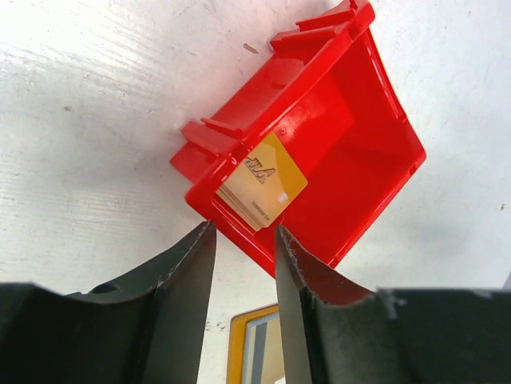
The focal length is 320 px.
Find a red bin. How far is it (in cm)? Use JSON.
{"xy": [323, 94], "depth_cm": 26.1}
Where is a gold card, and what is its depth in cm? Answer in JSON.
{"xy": [267, 182], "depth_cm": 25.0}
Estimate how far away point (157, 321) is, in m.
0.068
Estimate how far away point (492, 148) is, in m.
0.435
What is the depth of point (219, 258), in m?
0.263
